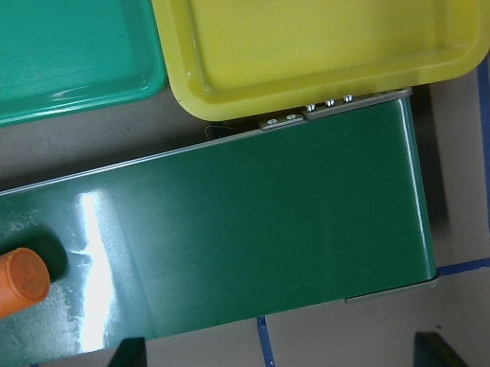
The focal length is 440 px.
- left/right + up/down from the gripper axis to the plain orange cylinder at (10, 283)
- The sideways and vertical offset from the gripper's axis to the plain orange cylinder at (10, 283) is 7.5 in left and 1.4 in down.
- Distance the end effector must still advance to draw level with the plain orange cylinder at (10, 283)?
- The plain orange cylinder at (10, 283): 6.6 in.
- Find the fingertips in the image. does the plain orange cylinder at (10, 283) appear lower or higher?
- In the image, the plain orange cylinder at (10, 283) appears higher than the fingertips.
